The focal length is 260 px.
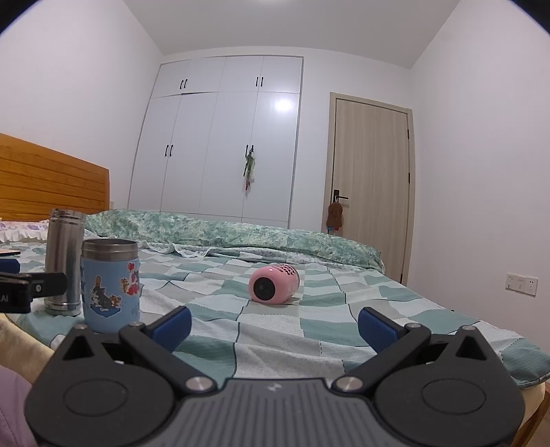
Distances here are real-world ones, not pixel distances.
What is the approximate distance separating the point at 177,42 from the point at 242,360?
3334 mm

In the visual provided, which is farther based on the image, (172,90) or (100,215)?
(172,90)

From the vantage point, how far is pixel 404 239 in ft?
7.456

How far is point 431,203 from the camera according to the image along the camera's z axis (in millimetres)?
1978

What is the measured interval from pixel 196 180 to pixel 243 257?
159.1 cm

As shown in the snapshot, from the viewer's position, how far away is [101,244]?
248mm

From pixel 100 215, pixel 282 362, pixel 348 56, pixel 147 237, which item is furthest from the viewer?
pixel 348 56

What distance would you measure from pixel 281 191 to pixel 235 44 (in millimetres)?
1902

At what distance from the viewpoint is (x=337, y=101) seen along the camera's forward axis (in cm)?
224.3

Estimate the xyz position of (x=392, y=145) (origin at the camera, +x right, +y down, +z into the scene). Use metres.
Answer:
(1.161, -1.038, 2.239)

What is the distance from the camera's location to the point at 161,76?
230.6 cm

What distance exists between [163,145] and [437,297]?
9.682 feet

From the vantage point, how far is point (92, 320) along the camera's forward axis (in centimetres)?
24.0

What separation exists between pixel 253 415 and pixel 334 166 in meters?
2.429

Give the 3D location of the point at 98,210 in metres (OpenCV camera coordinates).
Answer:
(-1.535, -0.329, 1.798)

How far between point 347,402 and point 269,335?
257 millimetres

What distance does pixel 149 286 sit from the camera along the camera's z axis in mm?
490

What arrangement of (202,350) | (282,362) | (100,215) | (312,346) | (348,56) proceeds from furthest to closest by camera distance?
(348,56), (100,215), (312,346), (202,350), (282,362)

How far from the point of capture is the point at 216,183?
2.325m

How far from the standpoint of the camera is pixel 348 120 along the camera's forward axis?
7.375ft

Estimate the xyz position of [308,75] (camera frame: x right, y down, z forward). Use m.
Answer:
(0.333, -1.832, 2.241)

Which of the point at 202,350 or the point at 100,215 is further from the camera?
the point at 100,215

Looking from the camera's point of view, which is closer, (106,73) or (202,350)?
(202,350)
